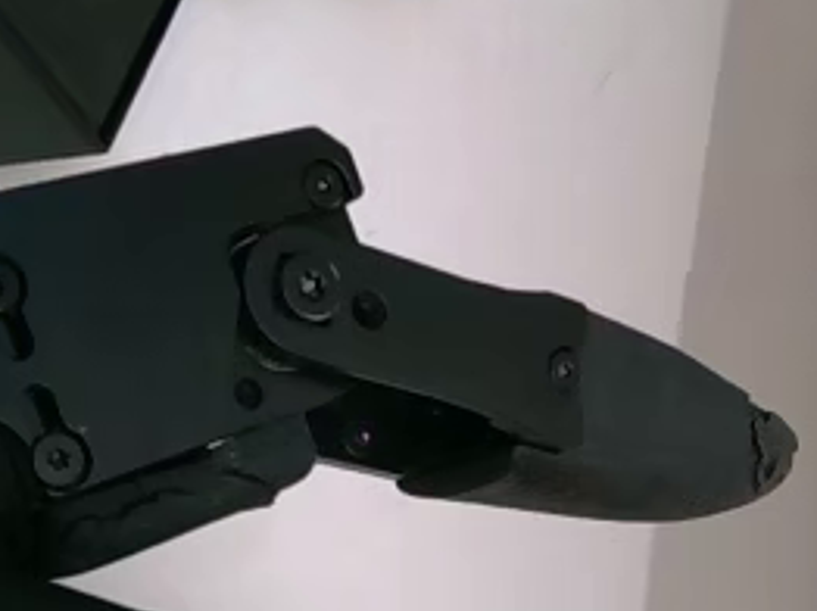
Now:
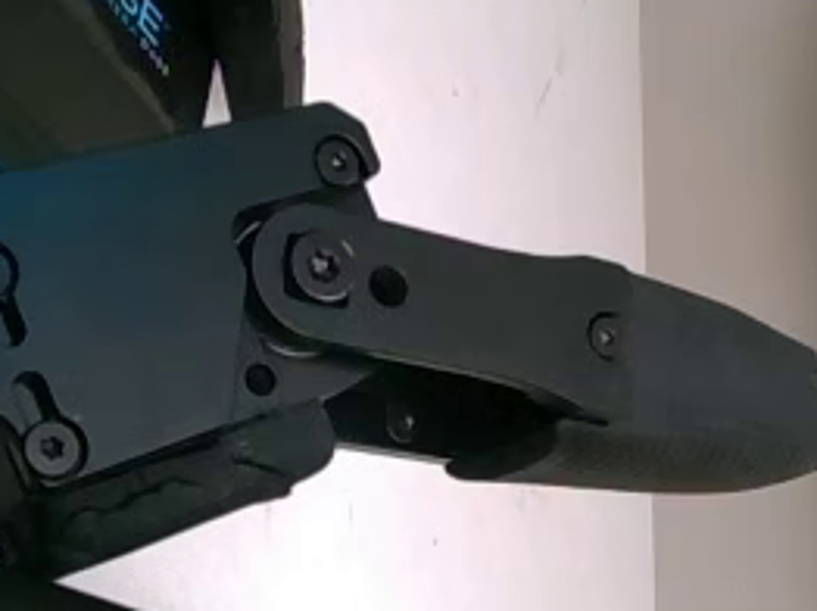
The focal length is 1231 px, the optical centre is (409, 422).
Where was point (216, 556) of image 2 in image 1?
hidden
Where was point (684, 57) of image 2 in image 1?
[771, 70]
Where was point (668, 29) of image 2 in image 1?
[760, 39]
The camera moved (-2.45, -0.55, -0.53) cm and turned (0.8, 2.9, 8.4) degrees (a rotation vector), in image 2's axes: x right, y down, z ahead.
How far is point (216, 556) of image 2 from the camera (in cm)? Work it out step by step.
Match in image 1: hidden, so can't triangulate
Estimated depth ≈ 31.0 cm
